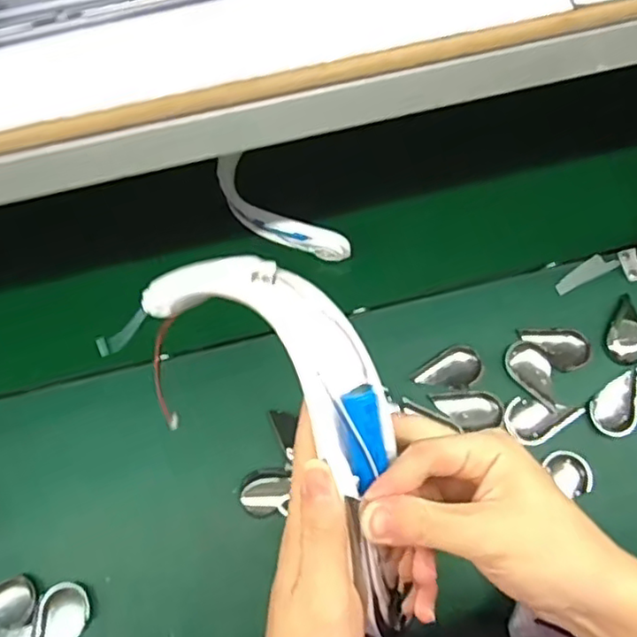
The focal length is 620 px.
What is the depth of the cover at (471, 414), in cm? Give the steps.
Edges: (438, 411), (503, 407)
Actual size ≈ 7.2 cm
Size in pixels = √((503 - 438)² + (411 - 407)²) = 65 px
Distance = focal length × actual size / size in pixels = 620 × 7.2 / 65 = 68.7 cm
